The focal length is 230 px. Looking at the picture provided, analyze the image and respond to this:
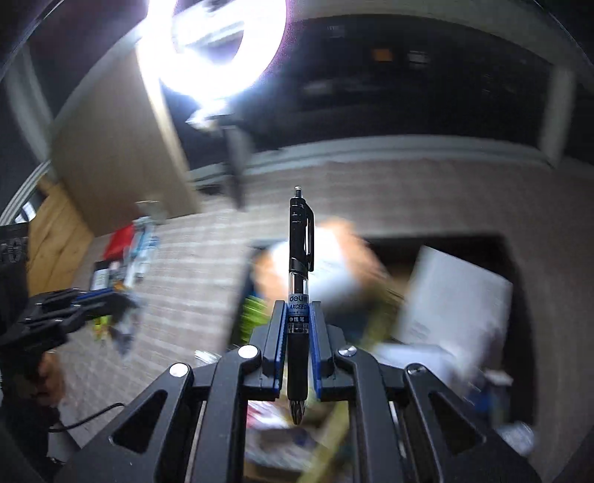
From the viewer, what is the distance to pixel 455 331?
17.7 cm

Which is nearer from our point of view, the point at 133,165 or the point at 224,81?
the point at 224,81

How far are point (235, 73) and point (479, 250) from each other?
416 mm

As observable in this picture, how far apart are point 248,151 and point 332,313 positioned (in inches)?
17.67

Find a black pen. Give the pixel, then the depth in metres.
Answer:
(299, 282), 0.132 metres

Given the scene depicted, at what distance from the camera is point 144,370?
10.44 inches

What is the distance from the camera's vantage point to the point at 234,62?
0.238 meters

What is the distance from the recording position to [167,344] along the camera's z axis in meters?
0.288

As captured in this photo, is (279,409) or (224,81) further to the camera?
(224,81)

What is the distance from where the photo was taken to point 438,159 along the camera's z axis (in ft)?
1.295

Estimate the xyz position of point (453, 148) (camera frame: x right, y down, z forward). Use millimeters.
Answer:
(357, -227, 399)

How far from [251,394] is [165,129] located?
1.540 feet

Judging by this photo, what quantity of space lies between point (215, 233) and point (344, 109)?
1.211 feet

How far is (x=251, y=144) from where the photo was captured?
1.676 ft

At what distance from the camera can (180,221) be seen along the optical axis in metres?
0.466

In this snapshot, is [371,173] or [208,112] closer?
[208,112]

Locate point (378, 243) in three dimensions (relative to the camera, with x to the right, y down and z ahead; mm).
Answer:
(97, -5, 265)

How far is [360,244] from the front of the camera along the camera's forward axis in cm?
20.7
